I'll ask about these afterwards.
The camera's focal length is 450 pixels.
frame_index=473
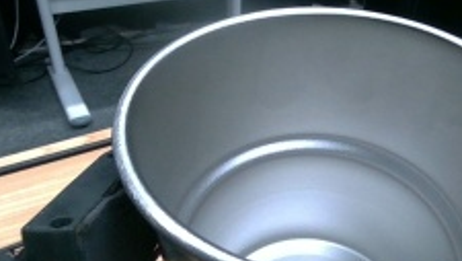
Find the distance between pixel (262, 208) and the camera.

12.2cm

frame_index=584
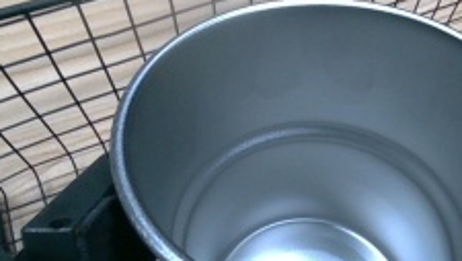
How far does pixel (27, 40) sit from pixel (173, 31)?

6.8cm

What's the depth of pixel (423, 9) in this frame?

22.2cm

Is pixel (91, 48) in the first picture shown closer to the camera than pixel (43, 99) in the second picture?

No

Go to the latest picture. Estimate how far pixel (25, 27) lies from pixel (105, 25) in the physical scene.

3.8cm

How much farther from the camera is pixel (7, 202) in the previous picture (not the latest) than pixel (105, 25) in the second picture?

12.3cm

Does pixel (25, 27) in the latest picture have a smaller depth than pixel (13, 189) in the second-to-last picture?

Yes

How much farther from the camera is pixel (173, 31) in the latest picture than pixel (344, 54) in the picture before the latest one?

11.5cm

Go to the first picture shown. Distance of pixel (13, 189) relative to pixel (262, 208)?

29.4cm

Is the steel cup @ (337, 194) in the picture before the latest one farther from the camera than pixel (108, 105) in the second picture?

No

